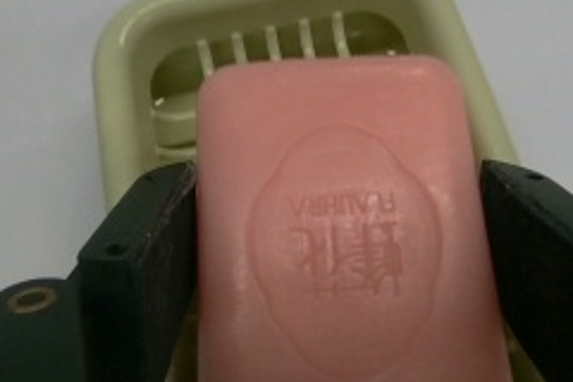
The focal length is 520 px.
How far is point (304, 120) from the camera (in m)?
0.088
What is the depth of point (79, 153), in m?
0.144
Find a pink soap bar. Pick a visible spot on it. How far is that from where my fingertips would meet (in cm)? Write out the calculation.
Where the fingertips would meet: pixel (326, 204), depth: about 11.4 cm
Pink soap bar: pixel (354, 349), depth: about 7.7 cm
Ahead = object depth - fingertip depth = 7.7 - 11.4 = -3.7 cm
Right of the fingertips: about 0.1 cm
Down from the fingertips: about 1.9 cm
Straight-line distance = sqrt(ahead^2 + right^2 + down^2) = sqrt((-3.7)^2 + 0.1^2 + 1.9^2) = 4.2 cm
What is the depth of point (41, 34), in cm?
15.6
